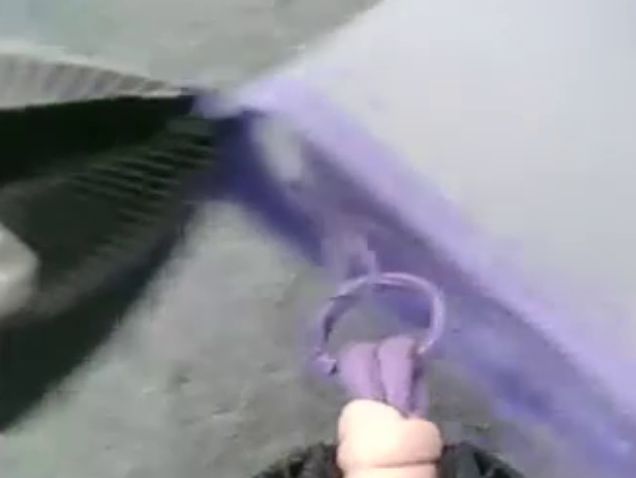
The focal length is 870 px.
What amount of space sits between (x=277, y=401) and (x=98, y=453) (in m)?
0.058

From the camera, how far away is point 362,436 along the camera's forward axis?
0.131 meters

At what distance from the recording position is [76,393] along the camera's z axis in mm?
298

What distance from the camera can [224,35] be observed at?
1.136 feet

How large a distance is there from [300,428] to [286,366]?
2.2 cm

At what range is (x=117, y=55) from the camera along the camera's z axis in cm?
34.9

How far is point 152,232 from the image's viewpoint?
0.446 feet

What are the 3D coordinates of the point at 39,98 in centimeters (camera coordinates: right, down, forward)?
(-4.2, -2.1, 14.6)

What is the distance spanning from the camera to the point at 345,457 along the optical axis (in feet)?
0.431

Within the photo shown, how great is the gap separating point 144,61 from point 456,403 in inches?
6.80

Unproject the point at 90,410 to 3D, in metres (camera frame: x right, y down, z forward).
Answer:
(-0.073, 0.056, 0.294)

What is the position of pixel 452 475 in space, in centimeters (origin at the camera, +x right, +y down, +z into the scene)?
(1.9, 3.4, 12.2)

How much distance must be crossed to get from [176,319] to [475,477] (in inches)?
7.72

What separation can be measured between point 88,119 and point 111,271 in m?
0.034

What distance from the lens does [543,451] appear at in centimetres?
26.8

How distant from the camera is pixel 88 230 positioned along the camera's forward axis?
0.431 feet

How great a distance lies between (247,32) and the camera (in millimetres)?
346
